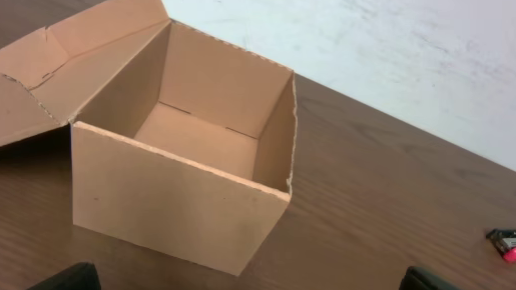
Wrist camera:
Should the TCP slide left or right to align with the box at (x=175, y=103)? Left.
Give the along-axis distance from the fingertip plane to the box at (x=175, y=103). 303mm.
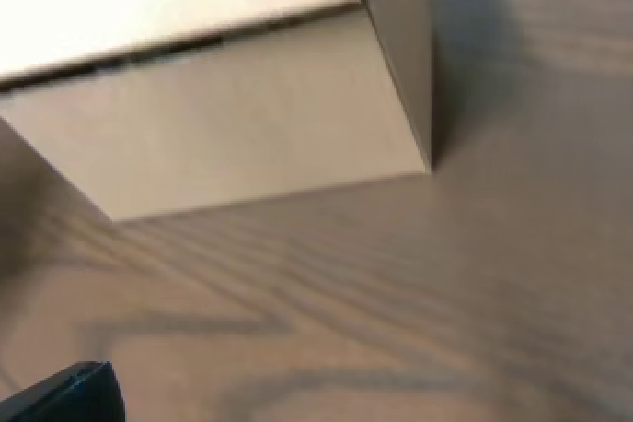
Should the TCP slide left or right to align with the box at (x=195, y=52)? Left.
Give the along-axis distance from the fingertip plane to the box at (x=195, y=52). 177mm.
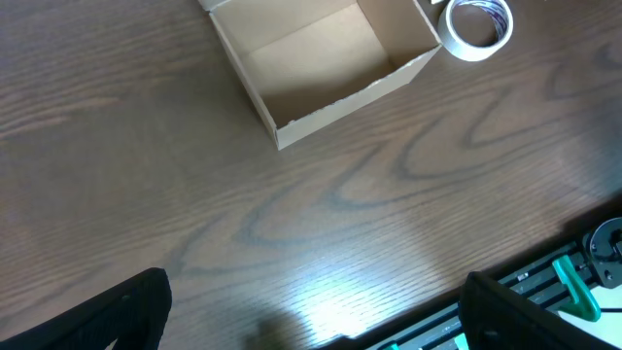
Should the TCP slide left or right to align with the box at (x=323, y=53)? Right.
Give the along-axis distance from the fingertip plane to the whitish tape roll at (x=469, y=52). 361mm.
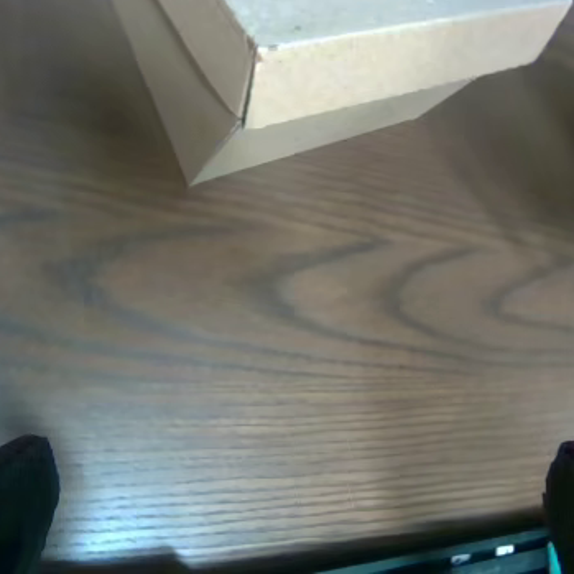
Give the along-axis distance from the fingertip plane to the box at (x=288, y=64). 153mm.
